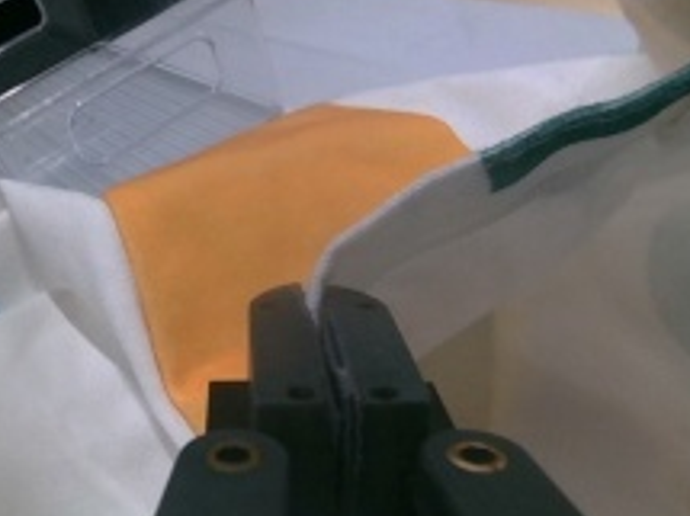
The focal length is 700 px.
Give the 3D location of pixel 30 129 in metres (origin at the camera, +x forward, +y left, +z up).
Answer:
(0.311, 0.146, 0.060)

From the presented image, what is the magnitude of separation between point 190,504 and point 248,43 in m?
0.338

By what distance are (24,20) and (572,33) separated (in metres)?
0.386

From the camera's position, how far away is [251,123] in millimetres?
396

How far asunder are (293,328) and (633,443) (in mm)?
156

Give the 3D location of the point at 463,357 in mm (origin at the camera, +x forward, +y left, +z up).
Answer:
(244, -39, -34)

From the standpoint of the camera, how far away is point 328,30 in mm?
479

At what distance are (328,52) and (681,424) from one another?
1.039 feet

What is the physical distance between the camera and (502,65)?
390 mm

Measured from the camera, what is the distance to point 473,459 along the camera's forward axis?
72 mm

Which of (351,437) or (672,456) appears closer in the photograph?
(351,437)

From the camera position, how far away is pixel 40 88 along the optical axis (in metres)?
0.513

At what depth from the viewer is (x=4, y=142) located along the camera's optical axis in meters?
0.299

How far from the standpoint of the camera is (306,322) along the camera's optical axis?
0.324ft

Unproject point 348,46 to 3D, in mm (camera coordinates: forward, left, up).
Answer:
(454, 0, 134)

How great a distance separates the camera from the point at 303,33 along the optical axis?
0.485 metres

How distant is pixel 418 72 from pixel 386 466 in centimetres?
35.6

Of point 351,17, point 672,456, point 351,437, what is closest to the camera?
point 351,437

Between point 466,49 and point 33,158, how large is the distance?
9.67 inches

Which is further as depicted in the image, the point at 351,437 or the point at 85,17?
the point at 85,17

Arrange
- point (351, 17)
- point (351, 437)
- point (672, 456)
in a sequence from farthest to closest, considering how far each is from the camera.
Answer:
point (351, 17)
point (672, 456)
point (351, 437)

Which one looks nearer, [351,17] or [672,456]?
[672,456]

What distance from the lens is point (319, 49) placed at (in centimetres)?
46.2
